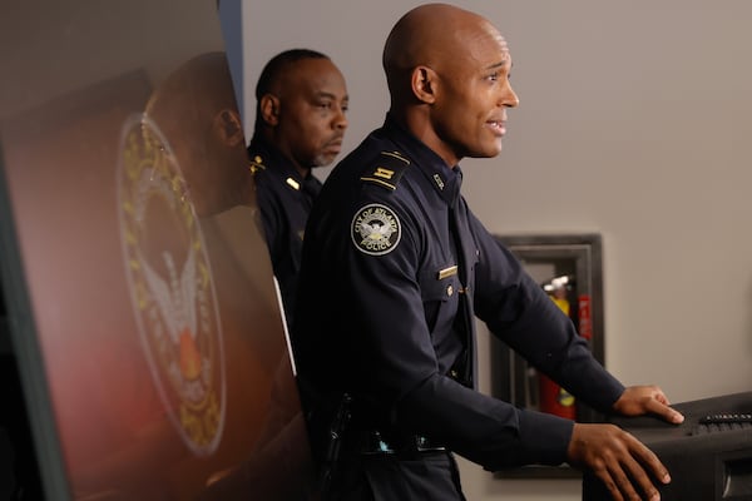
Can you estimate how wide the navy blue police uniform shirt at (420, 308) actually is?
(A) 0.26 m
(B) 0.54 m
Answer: B
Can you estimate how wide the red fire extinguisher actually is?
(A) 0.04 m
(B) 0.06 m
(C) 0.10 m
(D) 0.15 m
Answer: D
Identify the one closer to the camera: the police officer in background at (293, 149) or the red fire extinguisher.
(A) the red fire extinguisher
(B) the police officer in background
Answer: B
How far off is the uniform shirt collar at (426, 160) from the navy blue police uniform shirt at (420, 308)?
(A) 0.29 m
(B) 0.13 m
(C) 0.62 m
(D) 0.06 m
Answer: A
